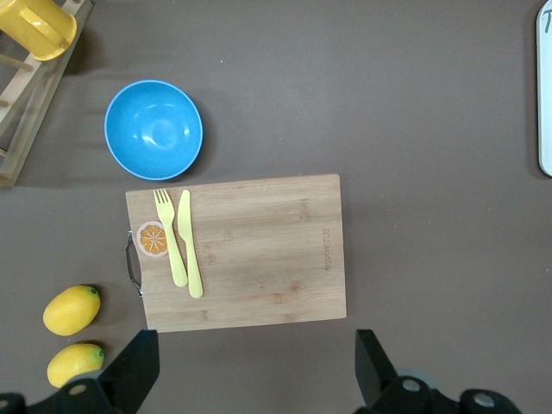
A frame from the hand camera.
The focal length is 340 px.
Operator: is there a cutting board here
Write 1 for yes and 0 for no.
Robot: 1
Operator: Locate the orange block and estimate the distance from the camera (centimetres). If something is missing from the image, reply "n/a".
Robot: n/a
